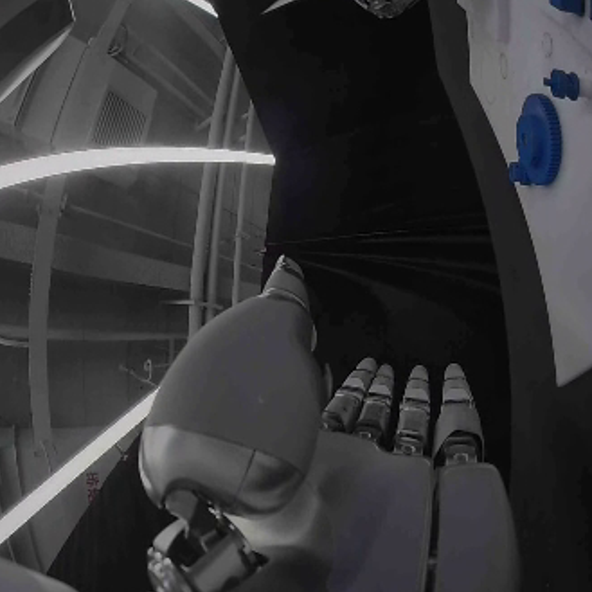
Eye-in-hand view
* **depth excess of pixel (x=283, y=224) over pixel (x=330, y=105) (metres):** 0.33
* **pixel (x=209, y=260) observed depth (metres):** 2.19
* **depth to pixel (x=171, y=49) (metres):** 1.86
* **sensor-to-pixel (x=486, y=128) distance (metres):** 0.23
